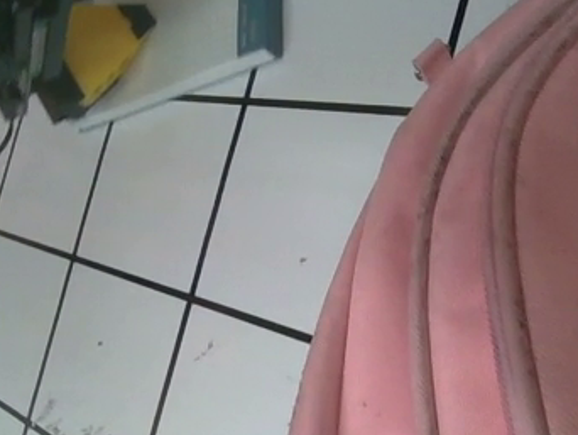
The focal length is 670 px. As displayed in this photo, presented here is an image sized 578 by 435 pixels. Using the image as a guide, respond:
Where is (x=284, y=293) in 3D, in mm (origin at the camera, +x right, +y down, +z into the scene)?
(-2, 33, 292)

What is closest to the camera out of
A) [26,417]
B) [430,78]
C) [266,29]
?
[430,78]

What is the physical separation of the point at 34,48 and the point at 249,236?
0.122m

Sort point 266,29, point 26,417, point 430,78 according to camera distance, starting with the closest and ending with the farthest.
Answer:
point 430,78
point 266,29
point 26,417

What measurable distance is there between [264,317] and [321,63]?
0.118 meters

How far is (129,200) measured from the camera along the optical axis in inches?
14.35

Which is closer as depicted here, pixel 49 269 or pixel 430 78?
pixel 430 78

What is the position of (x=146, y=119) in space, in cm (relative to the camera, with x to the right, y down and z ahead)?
(-8.0, -5.5, 37.2)

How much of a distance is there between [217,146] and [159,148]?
0.042 m

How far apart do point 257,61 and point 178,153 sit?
0.063m

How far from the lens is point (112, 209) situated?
37.2 cm

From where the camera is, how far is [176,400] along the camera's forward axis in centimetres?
31.2

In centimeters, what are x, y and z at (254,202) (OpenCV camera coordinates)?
(-1.7, -0.7, 31.3)

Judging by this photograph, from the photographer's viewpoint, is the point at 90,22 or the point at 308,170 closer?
the point at 308,170

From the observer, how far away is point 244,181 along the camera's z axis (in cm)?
32.0

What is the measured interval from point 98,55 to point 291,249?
0.509 ft

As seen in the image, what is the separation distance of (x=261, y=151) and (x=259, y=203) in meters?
0.026

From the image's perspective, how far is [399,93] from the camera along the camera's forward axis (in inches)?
11.13

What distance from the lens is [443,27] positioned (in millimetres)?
278

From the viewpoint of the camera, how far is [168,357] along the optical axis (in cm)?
32.2

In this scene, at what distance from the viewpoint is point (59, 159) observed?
412 millimetres

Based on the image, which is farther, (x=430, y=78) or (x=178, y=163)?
(x=178, y=163)

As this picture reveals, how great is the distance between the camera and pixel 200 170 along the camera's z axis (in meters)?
0.339
